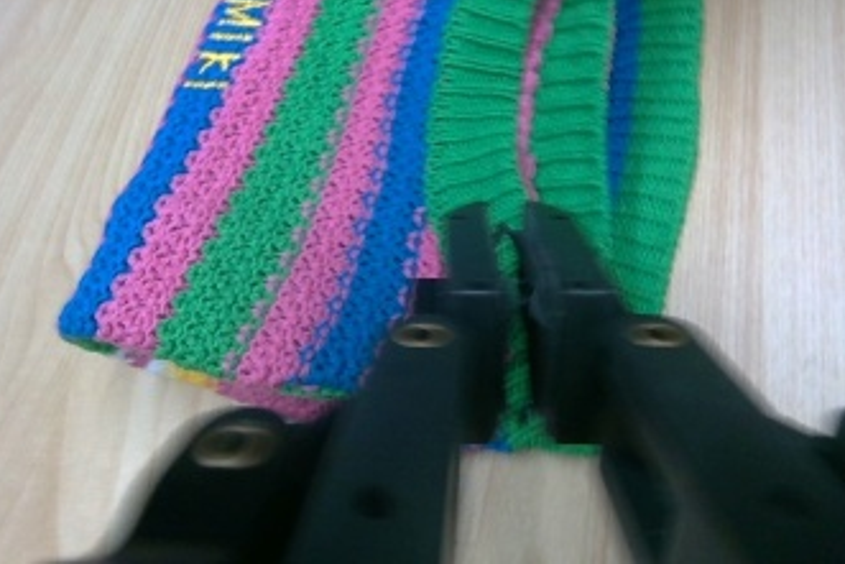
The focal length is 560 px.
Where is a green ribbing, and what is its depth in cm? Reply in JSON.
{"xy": [649, 210], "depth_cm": 12.2}
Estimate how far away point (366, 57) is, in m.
0.140
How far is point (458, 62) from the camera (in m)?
0.134
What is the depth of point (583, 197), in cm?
11.9
